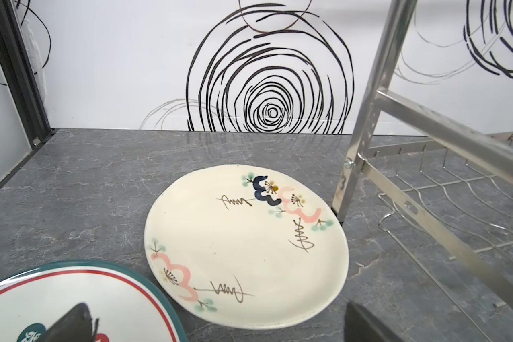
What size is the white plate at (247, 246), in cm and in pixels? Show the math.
True span: about 19.1 cm
Endpoints: (144, 238), (348, 255)
Apparent span = sqrt((348 - 144)^2 + (255 - 238)^2) = 205 px
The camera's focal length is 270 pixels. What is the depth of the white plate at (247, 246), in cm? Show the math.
Distance = focal length * true span / apparent span = 270 * 19.1 / 205 = 25.2 cm
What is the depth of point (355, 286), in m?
0.248
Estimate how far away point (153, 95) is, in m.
0.500
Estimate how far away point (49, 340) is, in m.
0.073
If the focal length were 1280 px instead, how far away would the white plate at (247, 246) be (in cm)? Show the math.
Distance = focal length * true span / apparent span = 1280 * 19.1 / 205 = 119.3 cm
